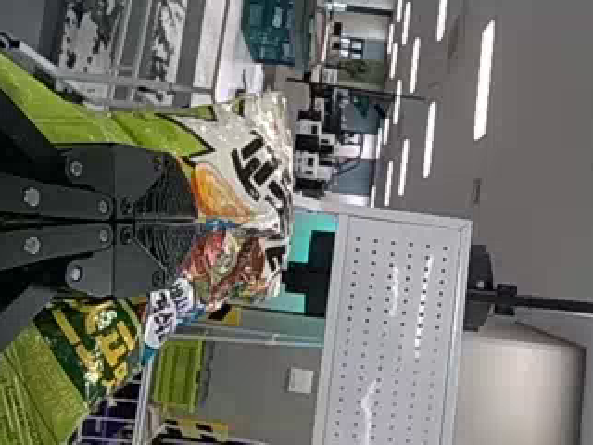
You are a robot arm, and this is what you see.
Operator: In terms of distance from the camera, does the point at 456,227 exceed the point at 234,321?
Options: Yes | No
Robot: No
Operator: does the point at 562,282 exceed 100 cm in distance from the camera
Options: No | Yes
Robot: Yes
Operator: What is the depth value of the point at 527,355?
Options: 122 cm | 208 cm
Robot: 208 cm
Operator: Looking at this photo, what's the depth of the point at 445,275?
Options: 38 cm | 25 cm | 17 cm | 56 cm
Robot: 56 cm
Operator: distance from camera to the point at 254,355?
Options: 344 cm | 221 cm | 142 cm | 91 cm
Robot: 221 cm
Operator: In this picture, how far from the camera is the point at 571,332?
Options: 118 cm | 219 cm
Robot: 219 cm
